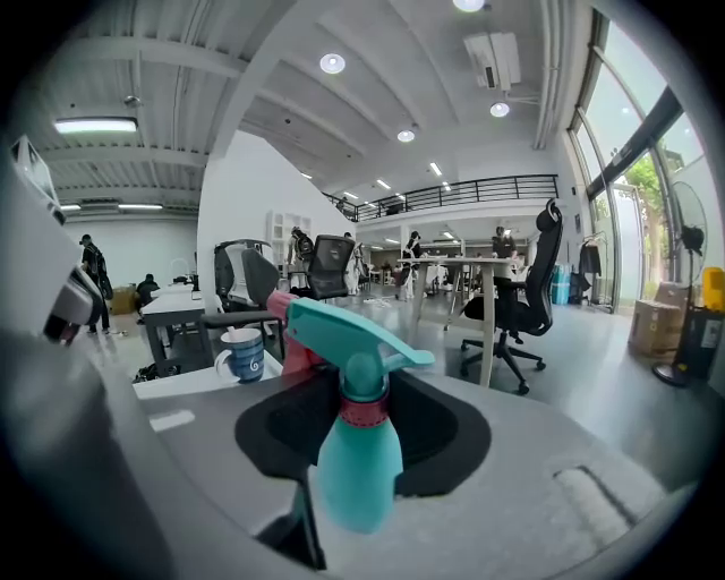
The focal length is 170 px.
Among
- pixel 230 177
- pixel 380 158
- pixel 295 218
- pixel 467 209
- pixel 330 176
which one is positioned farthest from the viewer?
pixel 330 176

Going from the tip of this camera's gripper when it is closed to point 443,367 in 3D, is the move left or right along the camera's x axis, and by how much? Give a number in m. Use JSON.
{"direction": "right", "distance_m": 0.570}

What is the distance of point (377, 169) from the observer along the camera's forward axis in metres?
7.04

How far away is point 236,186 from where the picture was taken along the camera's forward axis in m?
2.34

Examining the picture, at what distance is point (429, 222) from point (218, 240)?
5.95 metres

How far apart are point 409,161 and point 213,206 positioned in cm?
732.9

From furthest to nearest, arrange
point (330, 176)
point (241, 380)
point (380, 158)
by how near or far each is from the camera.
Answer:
point (330, 176), point (380, 158), point (241, 380)

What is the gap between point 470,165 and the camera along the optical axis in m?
4.50

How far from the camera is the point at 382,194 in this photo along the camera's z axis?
819.9 centimetres

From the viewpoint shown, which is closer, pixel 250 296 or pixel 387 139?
pixel 250 296

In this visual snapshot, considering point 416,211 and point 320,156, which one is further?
point 320,156

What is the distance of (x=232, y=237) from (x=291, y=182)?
2087mm

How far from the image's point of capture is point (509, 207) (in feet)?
12.64

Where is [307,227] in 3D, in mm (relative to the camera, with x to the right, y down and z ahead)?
(-1341, -1496, 4105)

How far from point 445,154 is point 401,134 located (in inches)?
84.96

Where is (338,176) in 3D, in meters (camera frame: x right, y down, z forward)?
(-1.177, -5.686, 7.965)

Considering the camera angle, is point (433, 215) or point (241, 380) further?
point (433, 215)

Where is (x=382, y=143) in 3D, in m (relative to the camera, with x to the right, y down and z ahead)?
(0.901, -6.092, 6.077)

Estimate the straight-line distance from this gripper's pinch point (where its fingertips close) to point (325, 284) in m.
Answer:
1.53

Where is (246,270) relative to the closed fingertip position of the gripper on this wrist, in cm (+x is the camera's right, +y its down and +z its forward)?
(-83.1, -17.4, 102.2)

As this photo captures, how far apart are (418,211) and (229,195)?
18.419 feet

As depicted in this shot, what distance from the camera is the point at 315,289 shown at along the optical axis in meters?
1.50

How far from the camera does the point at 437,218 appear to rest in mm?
5382

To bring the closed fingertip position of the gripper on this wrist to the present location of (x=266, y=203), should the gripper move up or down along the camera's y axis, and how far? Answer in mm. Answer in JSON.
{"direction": "up", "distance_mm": 1738}

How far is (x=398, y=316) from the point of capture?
7.886 feet

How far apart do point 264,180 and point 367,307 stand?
324.1 cm

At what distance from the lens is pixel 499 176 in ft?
12.95
